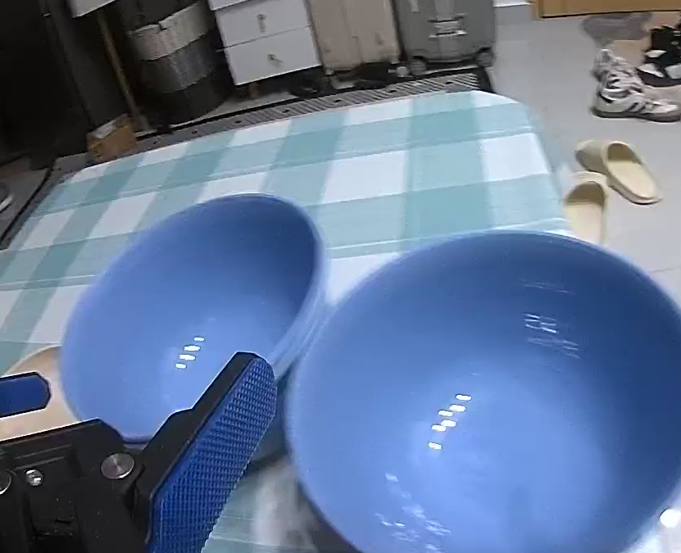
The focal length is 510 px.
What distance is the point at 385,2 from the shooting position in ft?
5.093

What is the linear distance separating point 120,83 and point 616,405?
2.323m

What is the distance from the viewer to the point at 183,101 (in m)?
1.887

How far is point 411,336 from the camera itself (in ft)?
0.814

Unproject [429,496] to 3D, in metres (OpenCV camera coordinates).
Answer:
(0.035, 0.100, 0.211)

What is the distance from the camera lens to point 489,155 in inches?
17.14

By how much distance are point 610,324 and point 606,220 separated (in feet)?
2.790

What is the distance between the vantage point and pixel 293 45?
171.2 cm

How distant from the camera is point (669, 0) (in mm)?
1733

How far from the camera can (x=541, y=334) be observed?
0.242 meters

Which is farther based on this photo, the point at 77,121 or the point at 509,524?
the point at 77,121

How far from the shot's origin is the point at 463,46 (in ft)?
5.269

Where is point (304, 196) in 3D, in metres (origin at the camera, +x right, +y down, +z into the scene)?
(-0.035, -0.074, 0.467)

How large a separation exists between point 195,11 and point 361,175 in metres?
1.706

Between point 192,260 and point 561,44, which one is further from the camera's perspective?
point 561,44

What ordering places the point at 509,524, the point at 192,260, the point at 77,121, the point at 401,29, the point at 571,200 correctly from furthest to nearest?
the point at 77,121, the point at 401,29, the point at 571,200, the point at 192,260, the point at 509,524

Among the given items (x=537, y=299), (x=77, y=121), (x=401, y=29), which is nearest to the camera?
(x=537, y=299)

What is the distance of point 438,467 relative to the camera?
22.4 cm

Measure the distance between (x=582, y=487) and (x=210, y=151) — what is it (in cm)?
54.6

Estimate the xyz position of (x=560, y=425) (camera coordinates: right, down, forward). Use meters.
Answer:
(0.103, 0.076, 0.221)

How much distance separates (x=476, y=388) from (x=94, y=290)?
241mm

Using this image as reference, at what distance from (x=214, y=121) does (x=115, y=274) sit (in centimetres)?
169.7
